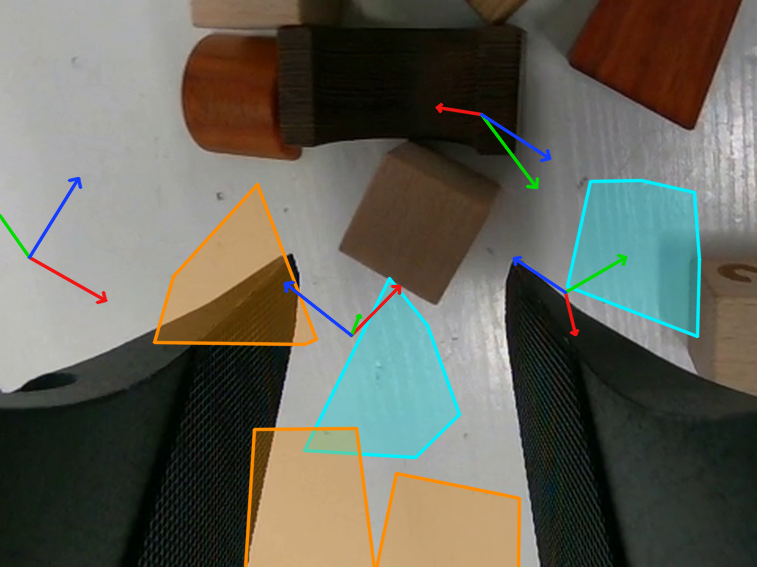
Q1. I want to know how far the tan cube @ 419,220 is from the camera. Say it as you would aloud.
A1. Six inches.

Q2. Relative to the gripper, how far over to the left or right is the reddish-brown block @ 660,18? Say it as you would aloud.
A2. Right: two inches.

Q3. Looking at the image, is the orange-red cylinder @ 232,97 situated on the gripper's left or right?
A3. Left.

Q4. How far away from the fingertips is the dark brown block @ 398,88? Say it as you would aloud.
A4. Two inches.

